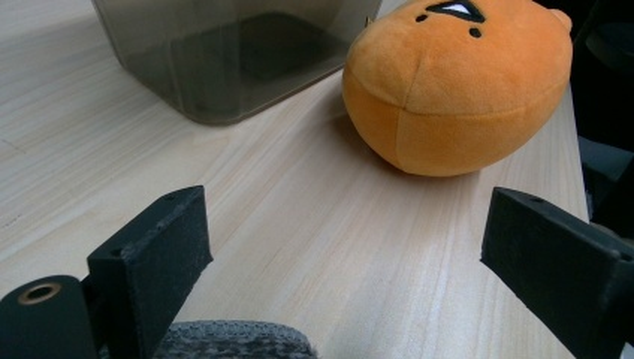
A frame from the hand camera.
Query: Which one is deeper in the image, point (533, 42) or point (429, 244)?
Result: point (429, 244)
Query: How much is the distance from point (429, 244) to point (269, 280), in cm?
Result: 9.1 centimeters
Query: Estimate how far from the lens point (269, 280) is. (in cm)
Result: 15.6 centimeters
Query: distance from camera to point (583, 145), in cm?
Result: 127.0 centimeters
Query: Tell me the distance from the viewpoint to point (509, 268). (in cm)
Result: 9.0 centimeters
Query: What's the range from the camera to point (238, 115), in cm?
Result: 22.0 centimeters
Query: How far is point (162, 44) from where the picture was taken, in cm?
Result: 19.0 centimeters
